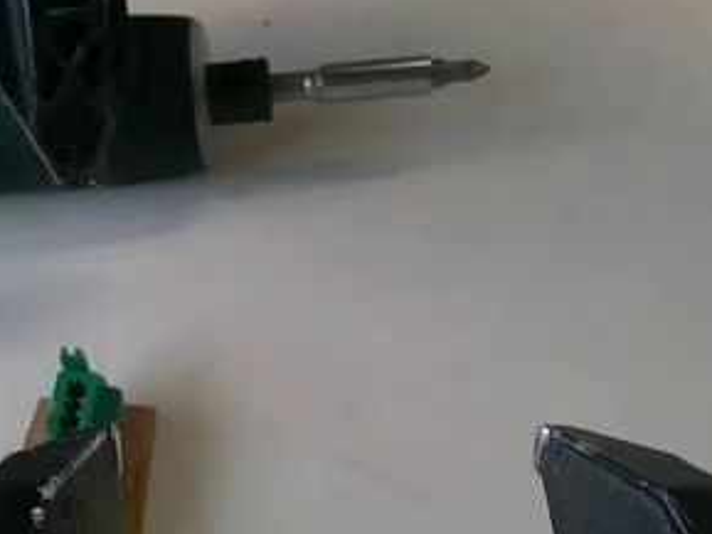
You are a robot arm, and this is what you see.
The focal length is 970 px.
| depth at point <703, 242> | 0.24 m |
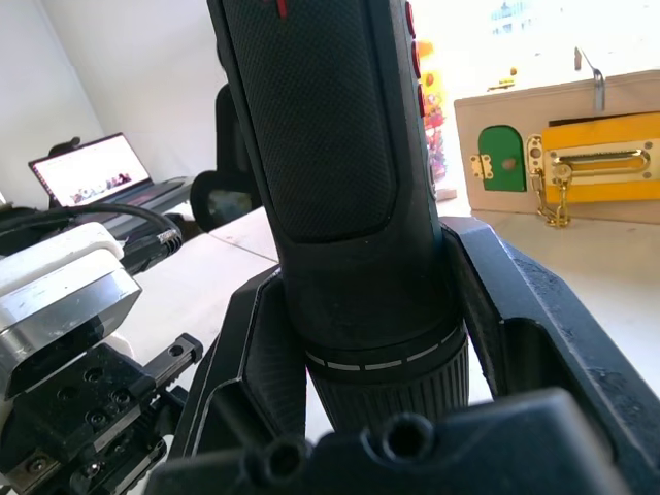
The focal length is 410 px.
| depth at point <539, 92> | 0.38 m |
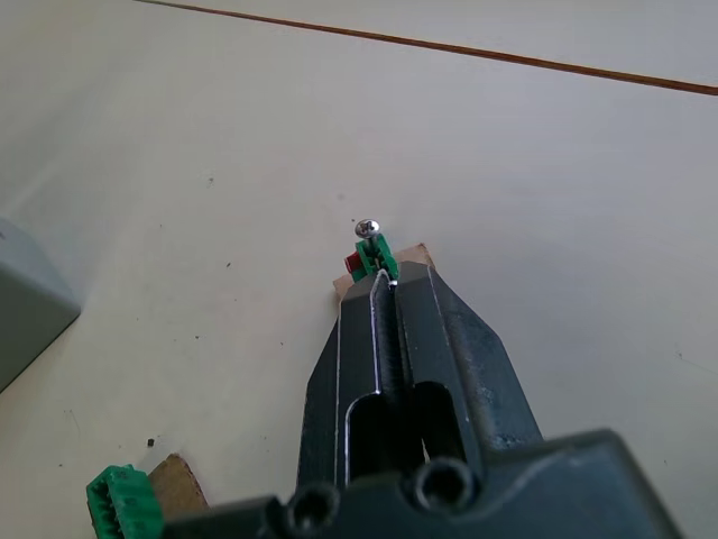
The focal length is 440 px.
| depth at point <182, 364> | 0.14 m |
